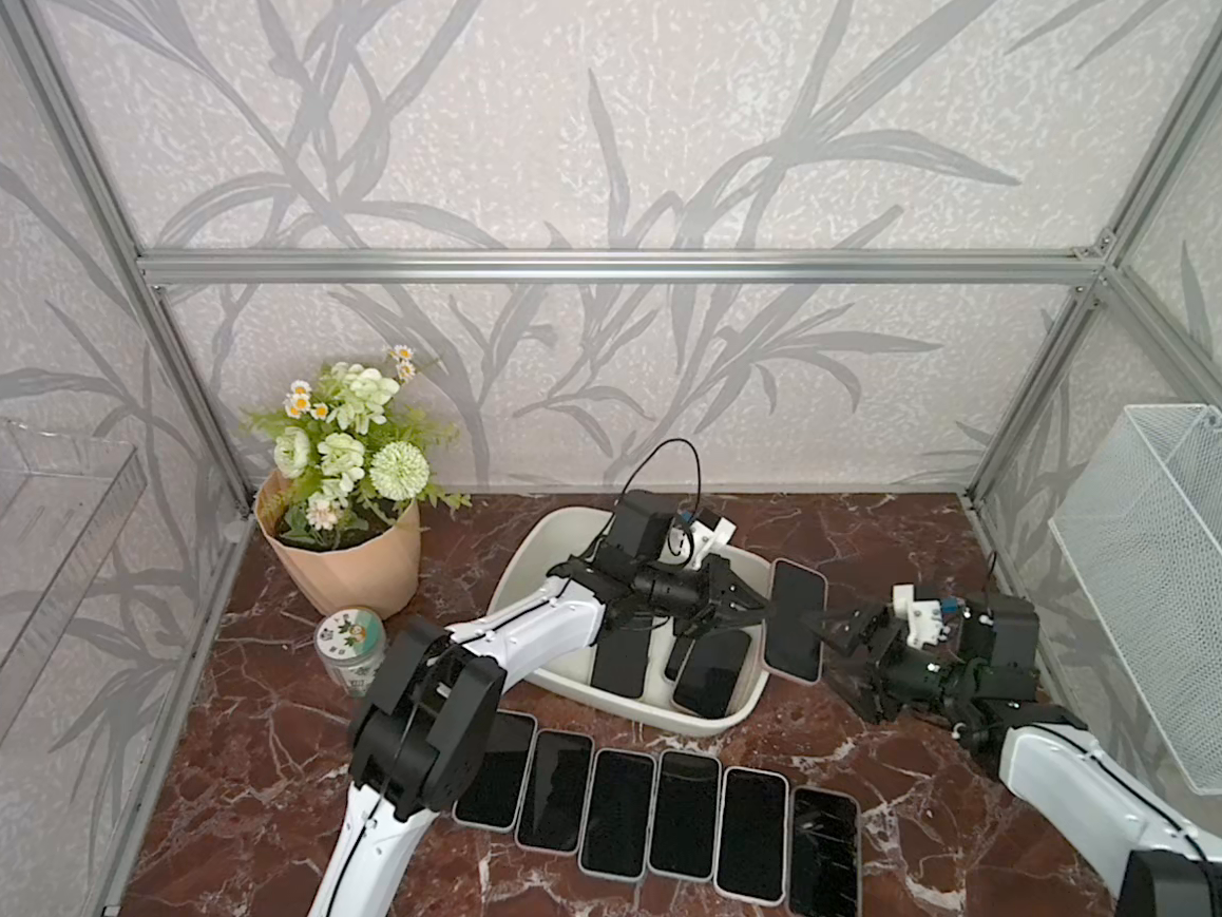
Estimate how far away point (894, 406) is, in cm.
115.8
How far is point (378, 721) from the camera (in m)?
0.606
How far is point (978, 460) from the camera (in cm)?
122.7
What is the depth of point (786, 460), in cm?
123.7
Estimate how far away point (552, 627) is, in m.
0.695
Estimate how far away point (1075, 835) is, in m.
0.543
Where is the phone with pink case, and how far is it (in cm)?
(555, 790), 57.2 cm
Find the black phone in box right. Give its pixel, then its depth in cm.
(708, 680), 116.3 cm
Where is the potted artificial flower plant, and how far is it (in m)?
(340, 512), 0.949 m
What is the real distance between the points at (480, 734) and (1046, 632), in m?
0.910
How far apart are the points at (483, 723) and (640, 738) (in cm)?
42.0
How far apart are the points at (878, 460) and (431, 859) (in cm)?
89.1
